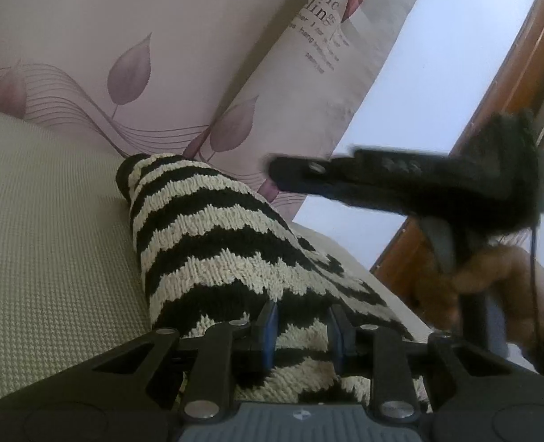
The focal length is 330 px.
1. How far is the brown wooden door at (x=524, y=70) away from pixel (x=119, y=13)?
Around 50.3 inches.
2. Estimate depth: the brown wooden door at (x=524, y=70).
Around 34.3 inches.
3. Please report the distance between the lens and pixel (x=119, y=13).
Around 12.0 inches.
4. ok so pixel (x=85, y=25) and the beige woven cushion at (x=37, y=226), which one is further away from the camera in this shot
Pixel (x=85, y=25).
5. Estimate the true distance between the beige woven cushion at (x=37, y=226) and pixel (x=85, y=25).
Around 10.1 inches.
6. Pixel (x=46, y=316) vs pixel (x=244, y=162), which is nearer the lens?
Pixel (x=46, y=316).
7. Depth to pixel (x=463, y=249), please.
Around 7.4 inches.
